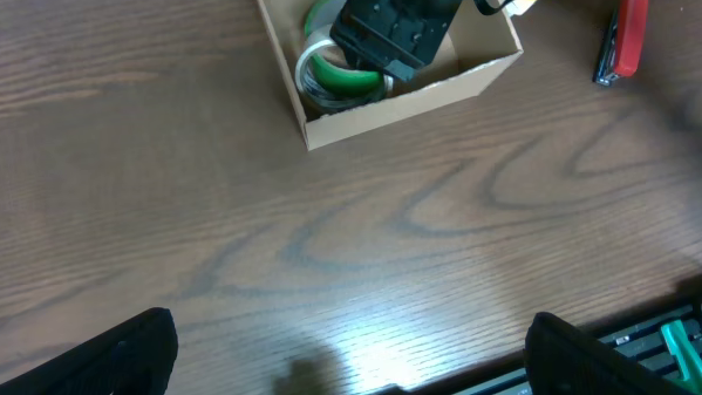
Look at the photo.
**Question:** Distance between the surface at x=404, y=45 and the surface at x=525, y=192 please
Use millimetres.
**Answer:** roughly 235 millimetres

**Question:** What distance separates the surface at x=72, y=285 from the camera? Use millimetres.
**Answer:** roughly 363 millimetres

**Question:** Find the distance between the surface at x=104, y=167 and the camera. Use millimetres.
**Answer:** roughly 377 millimetres

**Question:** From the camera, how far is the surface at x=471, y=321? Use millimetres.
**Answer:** roughly 381 millimetres

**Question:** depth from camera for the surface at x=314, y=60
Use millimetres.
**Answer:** roughly 345 millimetres

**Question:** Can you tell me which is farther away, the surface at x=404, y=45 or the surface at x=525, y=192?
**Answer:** the surface at x=525, y=192

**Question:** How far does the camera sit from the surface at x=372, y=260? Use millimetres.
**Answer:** roughly 382 millimetres

